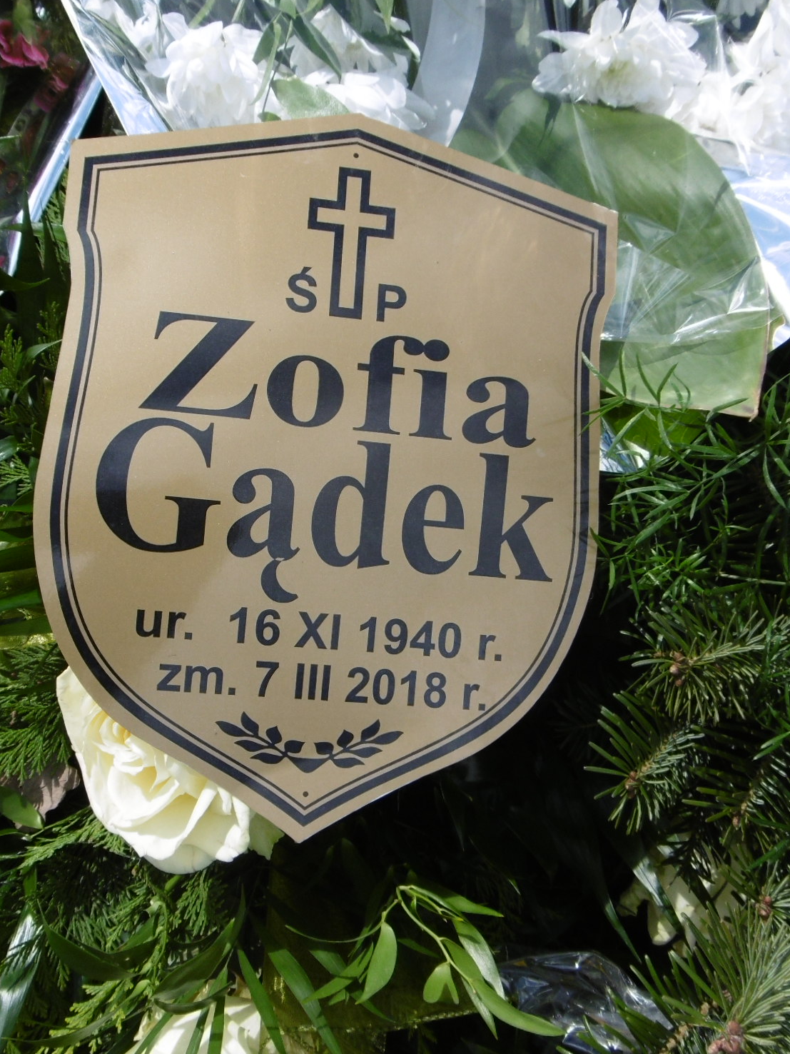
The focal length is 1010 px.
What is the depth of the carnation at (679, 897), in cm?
45.5
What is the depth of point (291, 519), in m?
0.369
